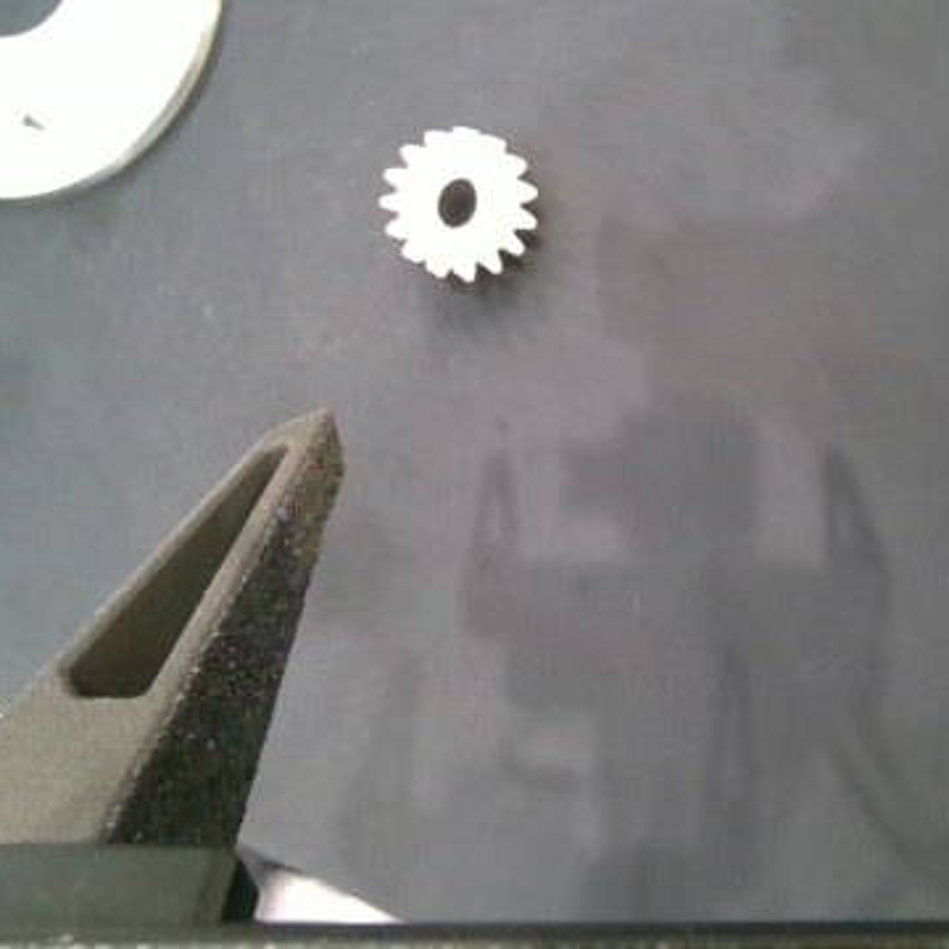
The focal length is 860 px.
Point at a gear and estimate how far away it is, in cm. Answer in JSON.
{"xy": [460, 196], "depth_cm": 24.9}
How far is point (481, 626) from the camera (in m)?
0.28
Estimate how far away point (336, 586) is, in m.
0.28
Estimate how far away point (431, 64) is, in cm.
26.6
